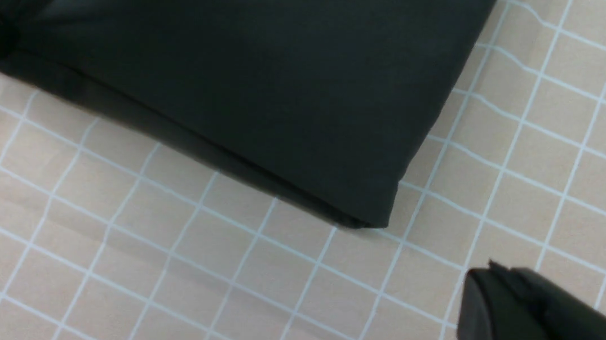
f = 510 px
What's the range from the camera to pixel 217,191? roughly 14.6 inches
From the camera, how far is pixel 439,278? roughly 14.2 inches
the depth at pixel 352,331? roughly 14.0 inches
Depth to pixel 176,269, please. roughly 14.2 inches
Give me the range from the camera to pixel 364,134. roughly 13.5 inches
